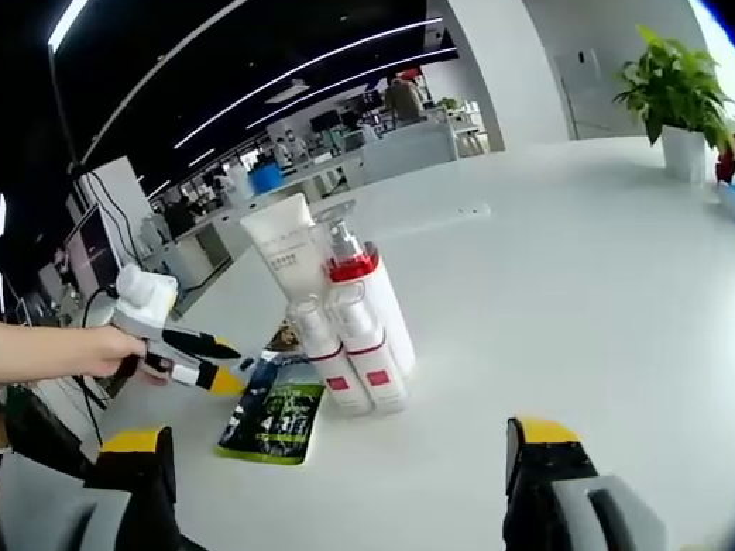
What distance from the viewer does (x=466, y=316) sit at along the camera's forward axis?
1.020ft

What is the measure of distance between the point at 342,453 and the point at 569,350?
0.721 ft

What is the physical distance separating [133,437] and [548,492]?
12.9 cm

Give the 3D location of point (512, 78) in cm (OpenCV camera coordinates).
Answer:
(127.1, -168.5, 189.0)

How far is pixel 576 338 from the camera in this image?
0.734 ft

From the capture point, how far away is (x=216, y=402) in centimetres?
31.9

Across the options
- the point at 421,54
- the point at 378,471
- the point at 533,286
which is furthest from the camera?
the point at 421,54

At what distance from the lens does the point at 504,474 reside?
15.3 centimetres

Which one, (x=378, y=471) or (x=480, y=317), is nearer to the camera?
(x=378, y=471)

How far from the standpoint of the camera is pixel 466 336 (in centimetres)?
28.7

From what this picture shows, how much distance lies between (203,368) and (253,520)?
17.6 cm

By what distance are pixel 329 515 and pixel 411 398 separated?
0.123m

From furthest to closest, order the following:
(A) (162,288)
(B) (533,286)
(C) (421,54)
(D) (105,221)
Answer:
1. (C) (421,54)
2. (D) (105,221)
3. (B) (533,286)
4. (A) (162,288)

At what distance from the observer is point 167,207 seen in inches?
118.91

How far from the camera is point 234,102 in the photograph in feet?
12.025

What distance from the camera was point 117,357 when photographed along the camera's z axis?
22.8cm

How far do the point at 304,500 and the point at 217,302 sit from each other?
54.6 centimetres

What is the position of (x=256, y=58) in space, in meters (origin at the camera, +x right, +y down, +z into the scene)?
(-1.342, -2.867, 2.897)

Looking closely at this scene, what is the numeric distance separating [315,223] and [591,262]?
33.5cm

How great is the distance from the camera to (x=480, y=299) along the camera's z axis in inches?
12.90

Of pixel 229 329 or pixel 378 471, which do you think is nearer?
pixel 378 471

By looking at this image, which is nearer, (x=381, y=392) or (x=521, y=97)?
(x=381, y=392)

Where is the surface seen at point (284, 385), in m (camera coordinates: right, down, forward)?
(-0.091, 0.122, 0.304)
